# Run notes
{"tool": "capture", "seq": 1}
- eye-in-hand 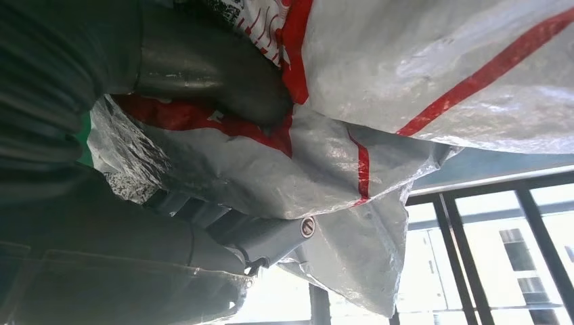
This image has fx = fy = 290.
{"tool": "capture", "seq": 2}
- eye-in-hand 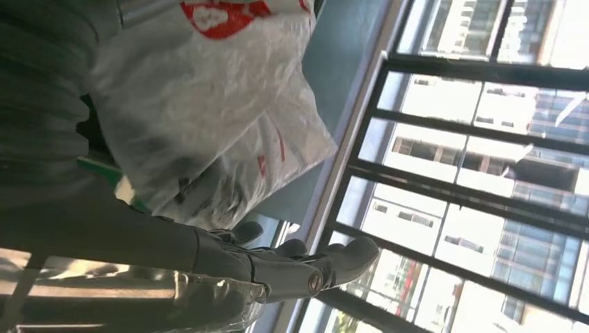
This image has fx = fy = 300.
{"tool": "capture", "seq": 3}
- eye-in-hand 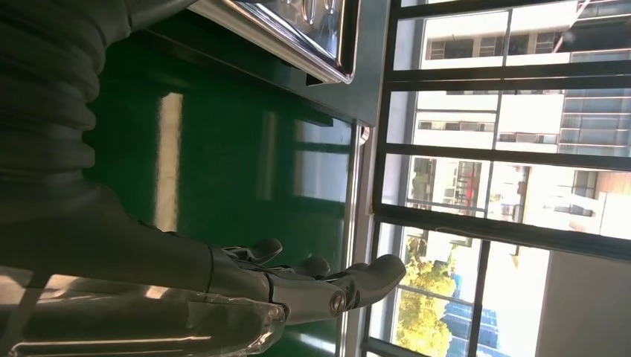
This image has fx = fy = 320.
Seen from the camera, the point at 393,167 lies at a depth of 236 cm.
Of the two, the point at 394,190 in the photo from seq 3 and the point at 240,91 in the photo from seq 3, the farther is the point at 394,190 in the photo from seq 3.
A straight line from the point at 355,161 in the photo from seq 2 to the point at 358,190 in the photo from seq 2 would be 23 cm long.
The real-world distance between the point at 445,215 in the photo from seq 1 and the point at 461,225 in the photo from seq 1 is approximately 12 cm.
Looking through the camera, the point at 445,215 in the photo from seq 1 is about 198 cm away.
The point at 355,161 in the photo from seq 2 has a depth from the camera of 233 cm.
